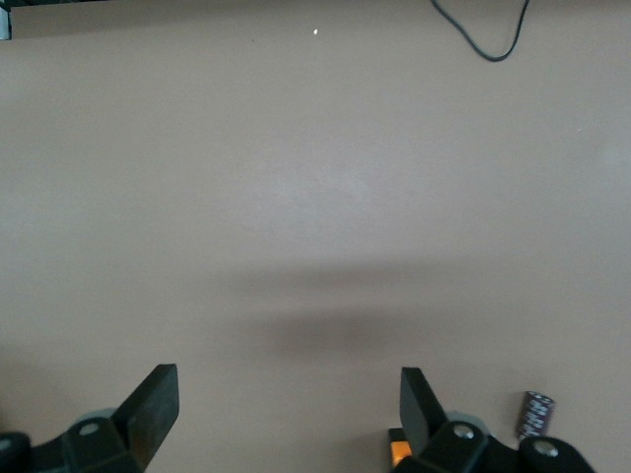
Taking depth into account, the surface at (372,427) and the surface at (85,217) are 46.9 cm apart.
The distance from the camera to the surface at (235,458) is 50.6 cm.
The surface at (562,265) and the surface at (24,234) are 70.5 cm apart.
Measured from the camera, the surface at (492,144) is 47.7 cm away.
The scene depth at the surface at (372,427) is 49.7 cm.
The camera is separated from the surface at (562,265) by 47.9 cm.
The direct distance between the surface at (294,238) and the surface at (492,144) works out to 27.7 cm.
